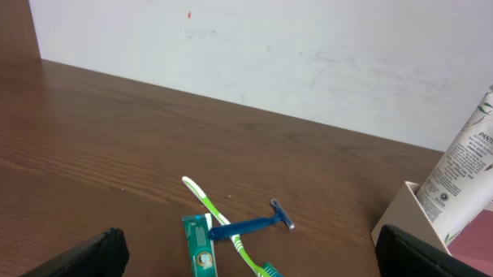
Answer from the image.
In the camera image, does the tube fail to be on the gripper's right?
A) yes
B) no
B)
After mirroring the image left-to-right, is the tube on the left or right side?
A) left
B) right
A)
